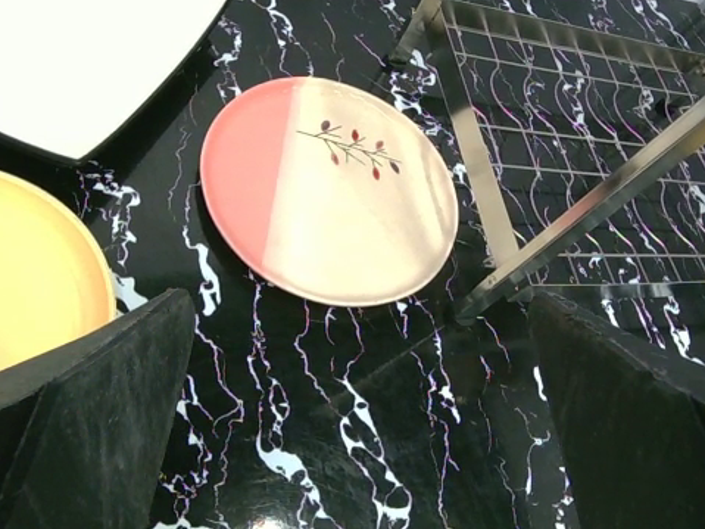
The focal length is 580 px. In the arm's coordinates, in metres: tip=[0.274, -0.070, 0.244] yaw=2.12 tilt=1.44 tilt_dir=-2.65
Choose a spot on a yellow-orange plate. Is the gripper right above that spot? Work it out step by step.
Yellow-orange plate: at (6, 280)
Spot straight below the gripper: (225, 462)
Offset right in the picture ≈ -0.139 m
Offset up in the picture ≈ 0.086 m
Picture right, in the arm's axes = (cos(yaw), sin(yaw)) = (cos(2.12), sin(2.12)) = (-0.522, 0.853)
Picture up, in the arm's axes = (-sin(yaw), cos(yaw)) = (-0.853, -0.522)
Move = offset right · picture right + offset up · picture up = -0.139 · (-0.522, 0.853) + 0.086 · (-0.853, -0.522) = (-0.001, -0.163) m
Target = tip + move = (0.274, -0.070) + (-0.001, -0.163) = (0.273, -0.233) m
Distance to move = √((-0.001)² + (-0.163)²) = 0.163 m
Lined up (within 0.02 m)? 0.163 ≥ 0.02, so no
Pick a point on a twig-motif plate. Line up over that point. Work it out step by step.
Twig-motif plate: at (330, 195)
Spot straight below the gripper: (225, 462)
Offset right in the picture ≈ 0.052 m
Offset up in the picture ≈ 0.199 m
Picture right, in the arm's axes = (cos(yaw), sin(yaw)) = (cos(2.12), sin(2.12)) = (-0.522, 0.853)
Picture up, in the arm's axes = (-sin(yaw), cos(yaw)) = (-0.853, -0.522)
Move = offset right · picture right + offset up · picture up = 0.052 · (-0.522, 0.853) + 0.199 · (-0.853, -0.522) = (-0.197, -0.060) m
Target = tip + move = (0.274, -0.070) + (-0.197, -0.060) = (0.077, -0.130) m
Distance to move = √((-0.197)² + (-0.060)²) = 0.206 m
Lined up before the move (within 0.02 m)? 0.206 ≥ 0.02, so no
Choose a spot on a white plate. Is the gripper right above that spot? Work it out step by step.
White plate: at (44, 30)
Spot straight below the gripper: (225, 462)
Offset right in the picture ≈ -0.172 m
Offset up in the picture ≈ 0.274 m
Picture right, in the arm's axes = (cos(yaw), sin(yaw)) = (cos(2.12), sin(2.12)) = (-0.522, 0.853)
Picture up, in the arm's axes = (-sin(yaw), cos(yaw)) = (-0.853, -0.522)
Move = offset right · picture right + offset up · picture up = -0.172 · (-0.522, 0.853) + 0.274 · (-0.853, -0.522) = (-0.144, -0.290) m
Target = tip + move = (0.274, -0.070) + (-0.144, -0.290) = (0.130, -0.360) m
Distance to move = √((-0.144)² + (-0.290)²) = 0.324 m
Lined up (within 0.02 m)? 0.324 ≥ 0.02, so no
